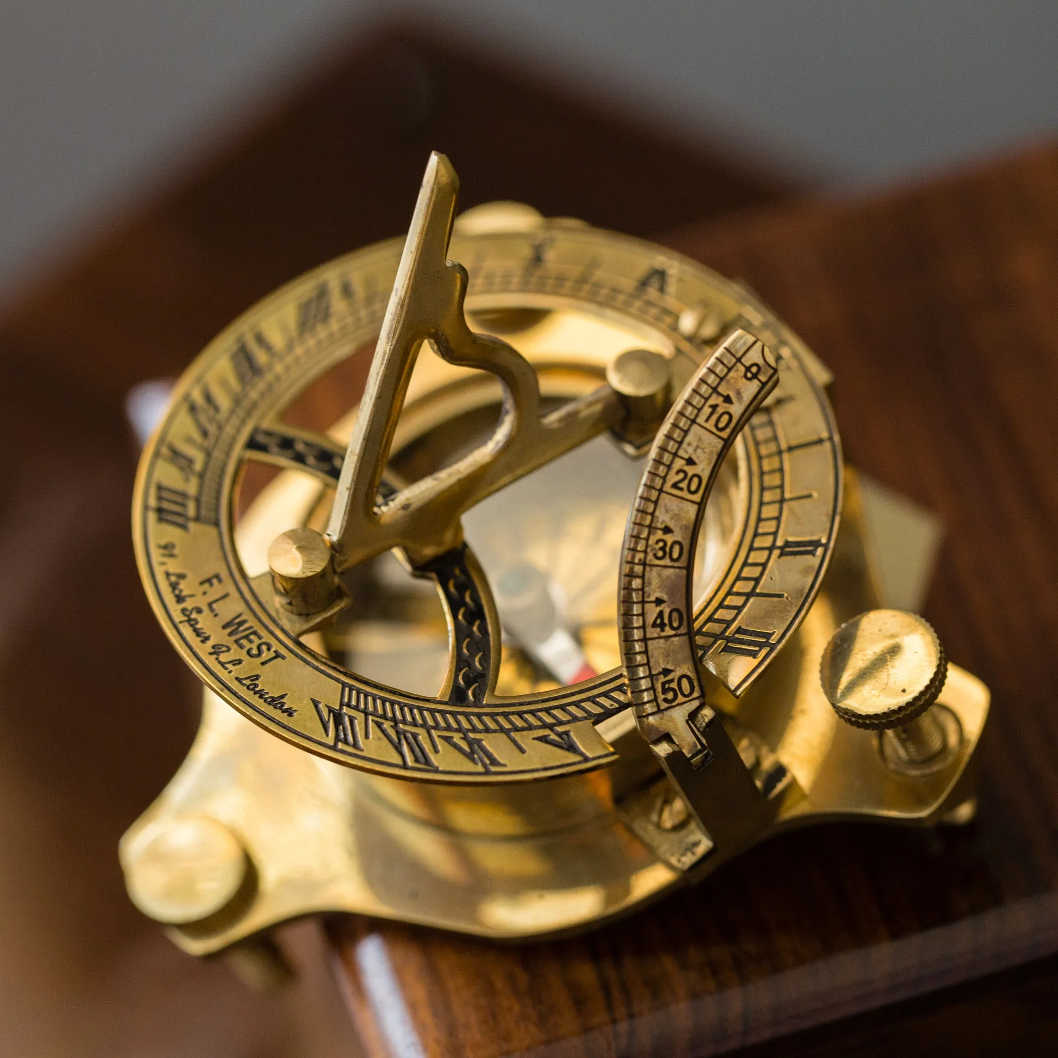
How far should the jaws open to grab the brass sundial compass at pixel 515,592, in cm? Approximately 8.2 centimeters
